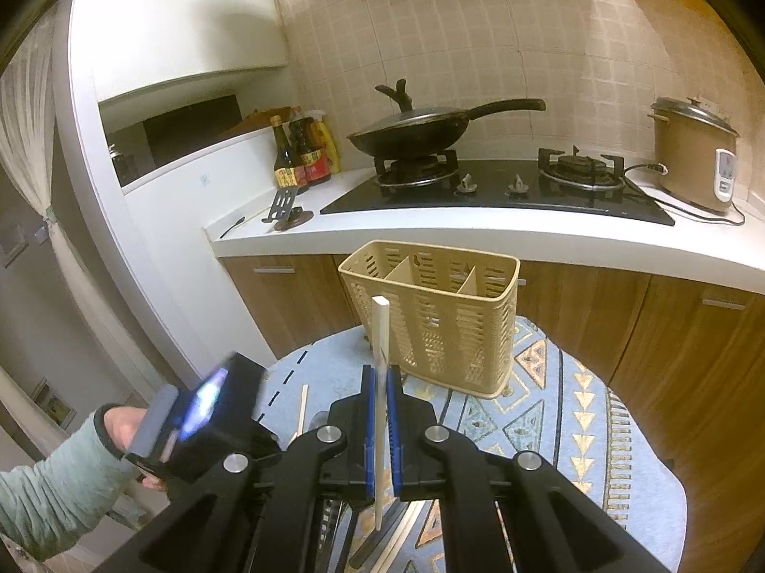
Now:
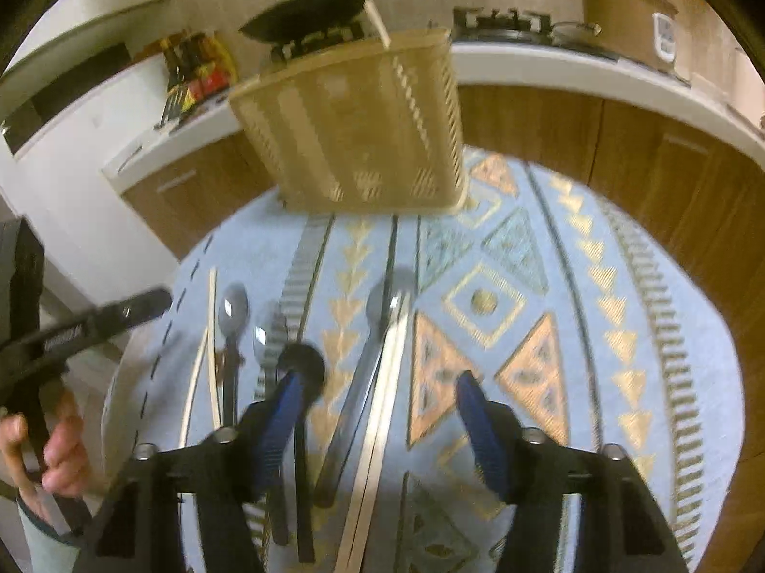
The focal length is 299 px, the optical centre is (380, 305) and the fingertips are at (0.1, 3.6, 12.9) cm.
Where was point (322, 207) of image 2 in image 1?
[399, 364]
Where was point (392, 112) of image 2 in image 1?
[463, 332]
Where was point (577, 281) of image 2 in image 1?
[559, 467]
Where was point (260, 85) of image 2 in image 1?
[368, 279]
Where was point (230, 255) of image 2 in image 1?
[320, 377]
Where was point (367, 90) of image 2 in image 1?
[448, 316]
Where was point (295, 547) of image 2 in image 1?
out of view
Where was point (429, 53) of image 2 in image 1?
[495, 305]
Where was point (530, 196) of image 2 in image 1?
[553, 390]
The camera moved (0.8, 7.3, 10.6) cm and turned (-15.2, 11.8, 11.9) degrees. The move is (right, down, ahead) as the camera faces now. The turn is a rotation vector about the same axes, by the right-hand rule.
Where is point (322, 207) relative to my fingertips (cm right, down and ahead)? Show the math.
In image 1: (399, 364)
Lens distortion: too large to triangulate
Estimated depth ≈ 27.6 cm
Right of the camera ≈ -5.7 cm
Down from the camera ≈ -9.5 cm
From the fingertips = (right, down, depth) - fingertips = (-5.7, -9.5, 27.6) - (0.1, 3.6, 12.9) = (-5.8, -13.1, 14.7) cm
If I closed now, would that point be between the fingertips? no
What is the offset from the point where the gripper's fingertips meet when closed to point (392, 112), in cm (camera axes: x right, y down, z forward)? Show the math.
In image 1: (463, 332)
Lens distortion: too large to triangulate
Estimated depth ≈ 16.9 cm
Right of the camera ≈ 0.8 cm
Down from the camera ≈ -12.8 cm
From the fingertips = (right, down, depth) - fingertips = (0.8, -12.8, 16.9) - (0.1, 3.6, 12.9) = (0.7, -16.4, 4.0) cm
If I closed now, would that point be between the fingertips? no
